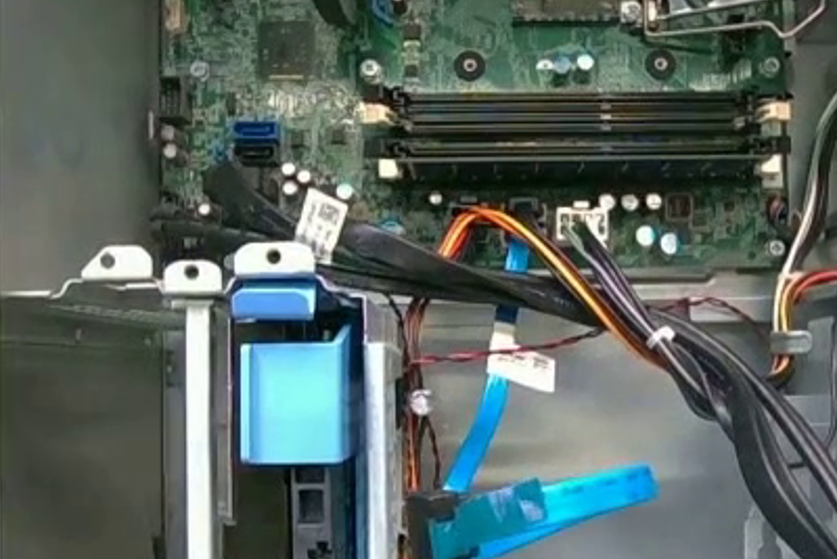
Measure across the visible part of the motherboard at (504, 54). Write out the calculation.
Real span ~ 24.1 cm
Endpoints: (164, 54), (783, 54)
Apparent span = 783 - 164 = 619 px
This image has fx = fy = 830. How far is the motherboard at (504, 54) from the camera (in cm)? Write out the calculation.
Distance = focal length * real span / apparent span = 830 * 24.1 / 619 = 32.3 cm
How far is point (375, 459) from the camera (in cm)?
19.0
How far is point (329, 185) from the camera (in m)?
0.319
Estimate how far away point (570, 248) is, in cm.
29.2
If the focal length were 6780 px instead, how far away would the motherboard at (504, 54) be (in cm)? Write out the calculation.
Distance = focal length * real span / apparent span = 6780 * 24.1 / 619 = 264.0 cm
